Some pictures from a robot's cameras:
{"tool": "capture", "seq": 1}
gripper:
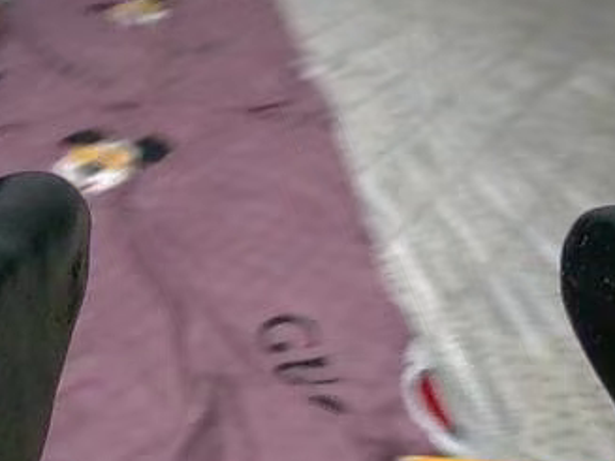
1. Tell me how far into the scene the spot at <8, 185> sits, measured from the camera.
Looks like 0.091 m.
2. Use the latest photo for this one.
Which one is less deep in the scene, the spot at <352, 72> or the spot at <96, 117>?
The spot at <96, 117> is the nearer one.
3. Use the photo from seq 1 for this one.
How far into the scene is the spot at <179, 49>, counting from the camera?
I'd say 1.058 m.
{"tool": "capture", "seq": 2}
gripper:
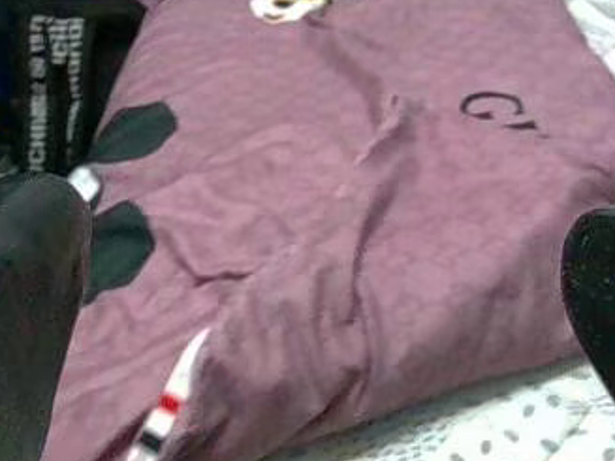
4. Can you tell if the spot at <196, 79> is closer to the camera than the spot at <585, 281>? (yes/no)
No.
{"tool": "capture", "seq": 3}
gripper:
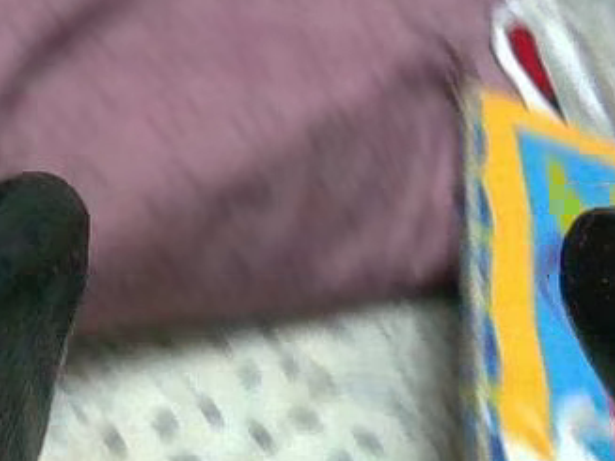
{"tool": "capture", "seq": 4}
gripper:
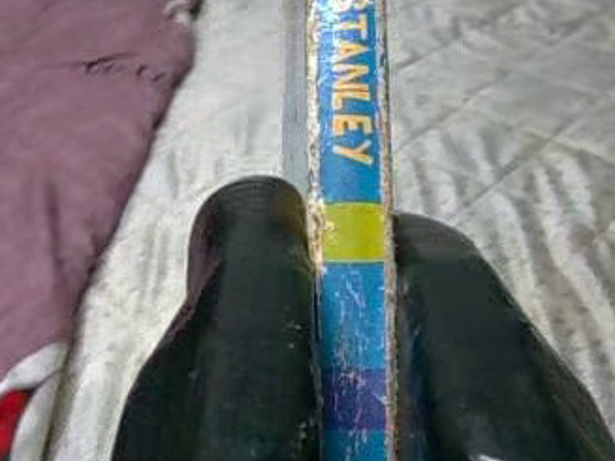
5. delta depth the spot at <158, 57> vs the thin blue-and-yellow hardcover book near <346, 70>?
The gap is 0.742 m.
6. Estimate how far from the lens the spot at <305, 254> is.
It's about 0.079 m away.
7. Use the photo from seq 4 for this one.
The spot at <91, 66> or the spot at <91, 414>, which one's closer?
The spot at <91, 414> is nearer the lens.
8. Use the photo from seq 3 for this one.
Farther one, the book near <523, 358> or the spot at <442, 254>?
My answer is the spot at <442, 254>.
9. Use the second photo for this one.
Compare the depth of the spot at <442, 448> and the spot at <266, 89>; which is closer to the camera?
The closer one is the spot at <442, 448>.
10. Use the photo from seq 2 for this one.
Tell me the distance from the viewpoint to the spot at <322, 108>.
0.568 m from the camera.
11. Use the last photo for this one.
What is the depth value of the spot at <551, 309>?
That's 0.542 m.
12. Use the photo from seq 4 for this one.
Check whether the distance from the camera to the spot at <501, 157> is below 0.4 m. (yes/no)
No.
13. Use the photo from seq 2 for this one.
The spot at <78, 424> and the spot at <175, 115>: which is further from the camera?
The spot at <175, 115> is the more distant one.
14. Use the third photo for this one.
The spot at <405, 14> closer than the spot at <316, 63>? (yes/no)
No.
